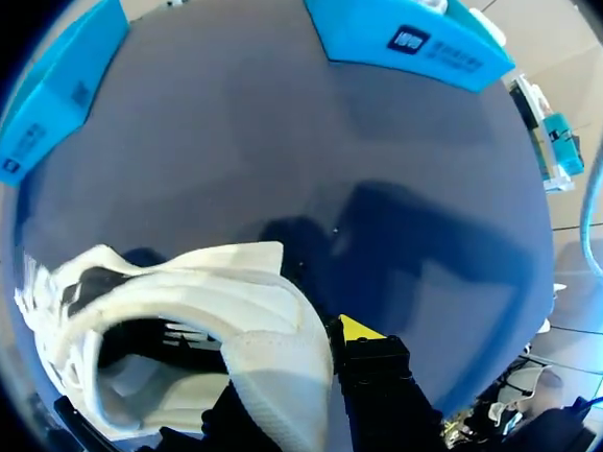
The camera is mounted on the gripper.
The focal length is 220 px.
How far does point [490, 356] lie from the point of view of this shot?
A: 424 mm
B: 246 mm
B: 246 mm

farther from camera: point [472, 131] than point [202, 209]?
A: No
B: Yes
B: Yes

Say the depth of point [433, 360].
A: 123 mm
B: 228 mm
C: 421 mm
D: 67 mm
B: 228 mm

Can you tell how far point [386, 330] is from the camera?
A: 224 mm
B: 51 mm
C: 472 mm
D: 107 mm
A: 224 mm

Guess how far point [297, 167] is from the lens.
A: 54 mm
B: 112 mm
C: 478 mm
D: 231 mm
D: 231 mm

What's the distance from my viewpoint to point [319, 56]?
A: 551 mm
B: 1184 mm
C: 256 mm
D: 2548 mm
C: 256 mm

